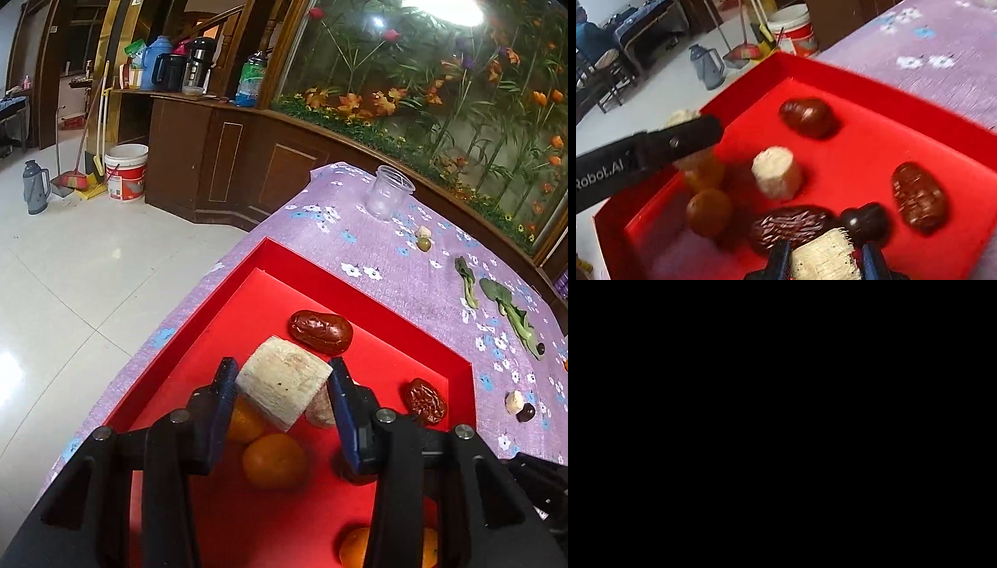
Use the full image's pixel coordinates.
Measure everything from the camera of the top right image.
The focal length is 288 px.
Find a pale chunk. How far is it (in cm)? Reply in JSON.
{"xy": [777, 173], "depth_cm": 17.0}
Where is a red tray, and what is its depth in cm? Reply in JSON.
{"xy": [977, 142], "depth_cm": 16.2}
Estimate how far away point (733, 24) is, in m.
2.93
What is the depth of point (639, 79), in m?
2.83
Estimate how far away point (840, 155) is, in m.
0.21
